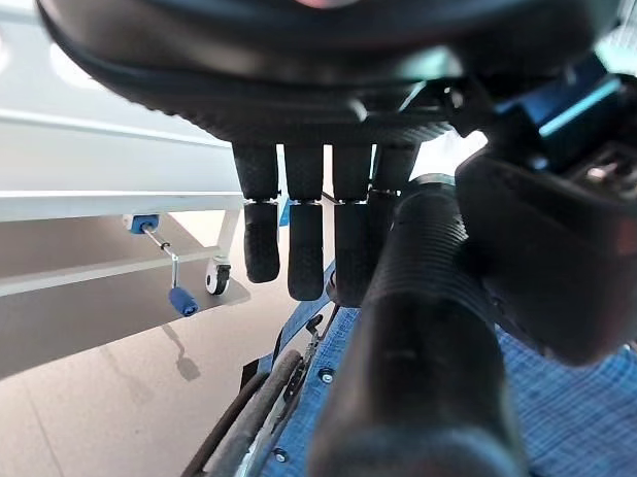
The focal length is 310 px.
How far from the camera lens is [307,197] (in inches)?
5.27

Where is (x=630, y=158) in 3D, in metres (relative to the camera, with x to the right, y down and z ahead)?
(0.052, -0.013, 0.049)

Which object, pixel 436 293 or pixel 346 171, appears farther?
pixel 346 171

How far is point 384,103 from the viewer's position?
0.209ft

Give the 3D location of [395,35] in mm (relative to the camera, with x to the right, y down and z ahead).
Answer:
(11, -30, 47)

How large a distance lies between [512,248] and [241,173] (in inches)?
4.09

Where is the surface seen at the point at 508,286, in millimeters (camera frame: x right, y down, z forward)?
(40, 10, 63)

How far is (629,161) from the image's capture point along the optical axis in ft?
0.162

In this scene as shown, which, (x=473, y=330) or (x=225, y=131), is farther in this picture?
(x=225, y=131)

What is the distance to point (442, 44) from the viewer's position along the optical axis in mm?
49

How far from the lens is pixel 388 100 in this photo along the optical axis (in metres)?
0.062

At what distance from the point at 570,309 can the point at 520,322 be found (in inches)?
0.53

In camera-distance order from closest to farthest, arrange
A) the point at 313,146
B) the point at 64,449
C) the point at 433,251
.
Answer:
the point at 433,251 → the point at 313,146 → the point at 64,449

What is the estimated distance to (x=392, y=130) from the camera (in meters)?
0.077

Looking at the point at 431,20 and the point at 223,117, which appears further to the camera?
the point at 223,117

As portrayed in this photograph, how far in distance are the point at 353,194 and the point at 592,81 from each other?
0.078 meters

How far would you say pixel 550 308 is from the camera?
5.6 cm

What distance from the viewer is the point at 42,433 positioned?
1.996 feet

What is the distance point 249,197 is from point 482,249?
10.0cm

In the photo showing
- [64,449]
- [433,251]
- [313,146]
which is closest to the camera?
[433,251]

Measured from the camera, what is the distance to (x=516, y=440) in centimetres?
4.5

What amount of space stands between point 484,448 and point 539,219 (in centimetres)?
3.7

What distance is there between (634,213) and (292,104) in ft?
0.196
